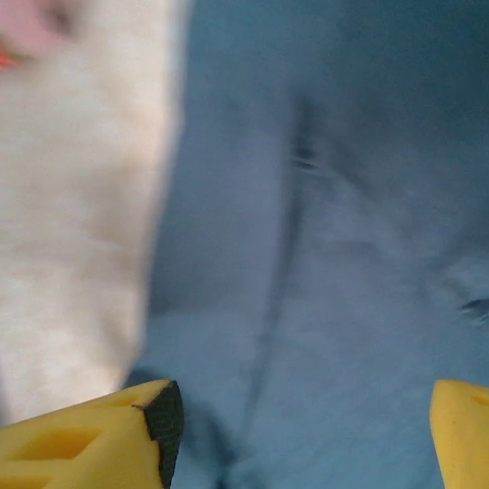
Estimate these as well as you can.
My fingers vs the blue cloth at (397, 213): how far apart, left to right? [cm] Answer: Approximately 3.7 cm to the right.
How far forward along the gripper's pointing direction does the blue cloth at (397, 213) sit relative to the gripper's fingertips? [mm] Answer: About 79 mm along the axis.
